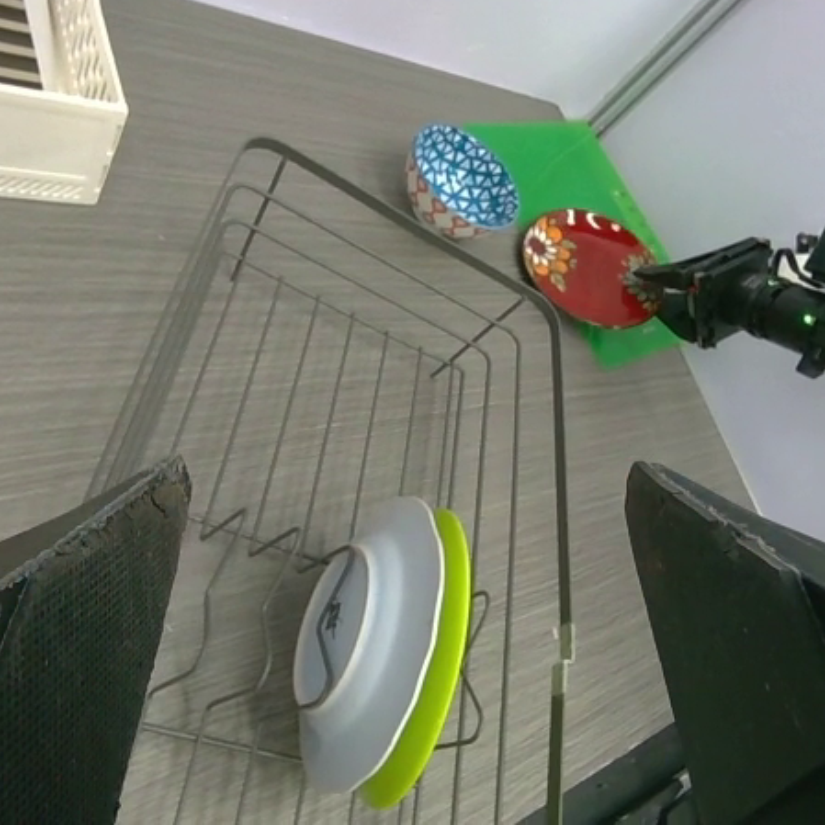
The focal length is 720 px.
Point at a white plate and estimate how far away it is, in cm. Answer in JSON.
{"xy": [379, 623], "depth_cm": 32.9}
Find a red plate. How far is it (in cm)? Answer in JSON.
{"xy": [579, 254], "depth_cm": 75.9}
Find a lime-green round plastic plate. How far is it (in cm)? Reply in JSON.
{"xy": [390, 783], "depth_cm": 31.7}
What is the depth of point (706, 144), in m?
0.89
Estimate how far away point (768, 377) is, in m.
0.84
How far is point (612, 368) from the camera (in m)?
0.74
